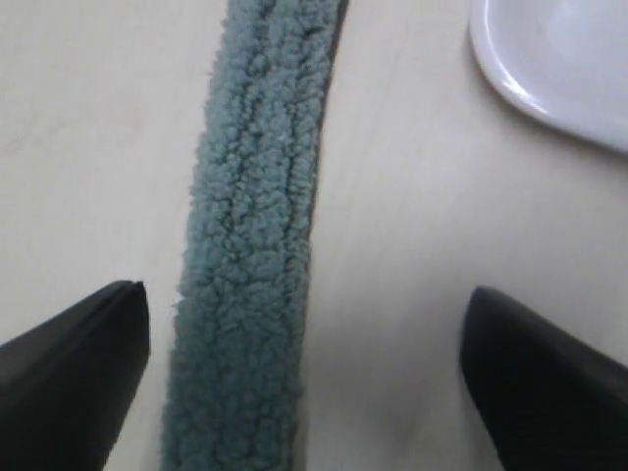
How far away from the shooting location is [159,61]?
0.532 ft

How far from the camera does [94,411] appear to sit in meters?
0.092

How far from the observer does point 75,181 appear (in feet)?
0.550

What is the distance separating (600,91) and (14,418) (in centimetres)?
13.5

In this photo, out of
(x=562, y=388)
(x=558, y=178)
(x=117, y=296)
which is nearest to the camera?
(x=562, y=388)

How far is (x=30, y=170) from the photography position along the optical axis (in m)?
0.173

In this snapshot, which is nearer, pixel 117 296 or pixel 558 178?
pixel 117 296

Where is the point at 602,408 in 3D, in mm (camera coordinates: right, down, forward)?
(42, 28, 70)

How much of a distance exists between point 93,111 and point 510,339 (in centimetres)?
14.8

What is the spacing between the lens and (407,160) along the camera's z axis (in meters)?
0.136

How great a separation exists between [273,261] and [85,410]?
2.26 inches

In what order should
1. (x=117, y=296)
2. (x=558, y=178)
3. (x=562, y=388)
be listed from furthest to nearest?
1. (x=558, y=178)
2. (x=117, y=296)
3. (x=562, y=388)

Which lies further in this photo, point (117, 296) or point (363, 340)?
point (363, 340)

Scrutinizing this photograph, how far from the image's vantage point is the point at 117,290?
104 millimetres

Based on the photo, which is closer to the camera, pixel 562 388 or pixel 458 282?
pixel 562 388

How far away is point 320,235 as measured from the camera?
142 millimetres

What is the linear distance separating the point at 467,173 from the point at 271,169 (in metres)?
0.054

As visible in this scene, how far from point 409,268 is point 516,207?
32 mm

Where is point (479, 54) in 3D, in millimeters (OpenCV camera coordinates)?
(44, -42, 129)

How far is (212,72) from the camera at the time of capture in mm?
154

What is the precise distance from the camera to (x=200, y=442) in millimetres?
129

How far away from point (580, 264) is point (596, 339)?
1.8 cm

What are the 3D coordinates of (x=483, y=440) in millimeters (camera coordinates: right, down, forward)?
(43, 57, 124)
